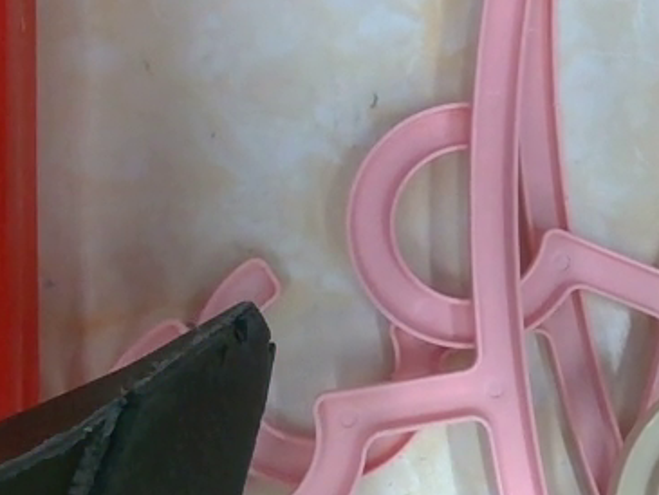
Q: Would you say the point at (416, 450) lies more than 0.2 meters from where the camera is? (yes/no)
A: Yes.
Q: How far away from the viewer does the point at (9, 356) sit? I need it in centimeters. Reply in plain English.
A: From the lens, the point at (9, 356) is about 19.2 centimeters away.
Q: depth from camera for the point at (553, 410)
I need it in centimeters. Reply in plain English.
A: In camera coordinates, the point at (553, 410) has a depth of 26.0 centimeters.
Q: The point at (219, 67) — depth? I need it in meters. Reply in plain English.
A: Looking through the camera, the point at (219, 67) is about 0.264 meters away.
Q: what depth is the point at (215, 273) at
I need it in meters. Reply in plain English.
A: The point at (215, 273) has a depth from the camera of 0.263 meters.
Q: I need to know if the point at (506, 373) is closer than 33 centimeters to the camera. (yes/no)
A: Yes.
